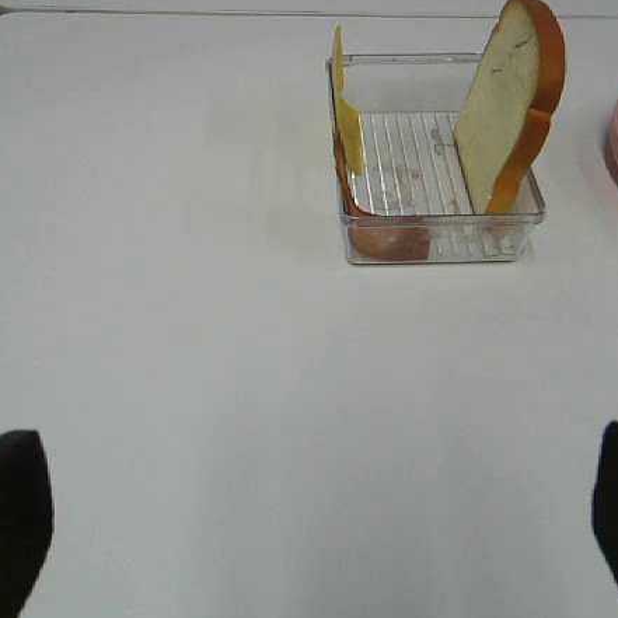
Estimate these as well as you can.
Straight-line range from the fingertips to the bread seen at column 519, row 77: 15.3 in.
